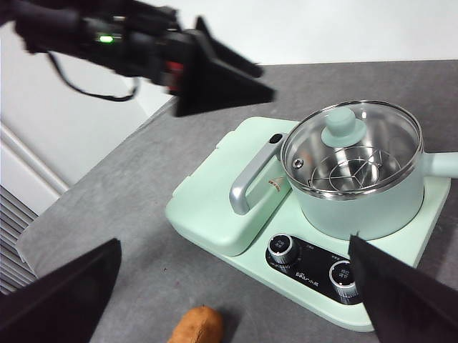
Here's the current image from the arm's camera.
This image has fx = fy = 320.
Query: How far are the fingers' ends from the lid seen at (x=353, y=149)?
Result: 11in
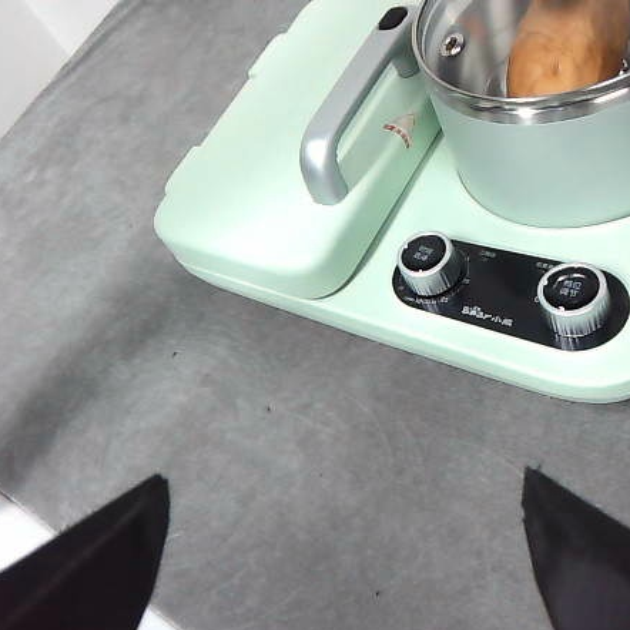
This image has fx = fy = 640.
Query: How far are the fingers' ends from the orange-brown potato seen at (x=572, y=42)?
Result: 11in
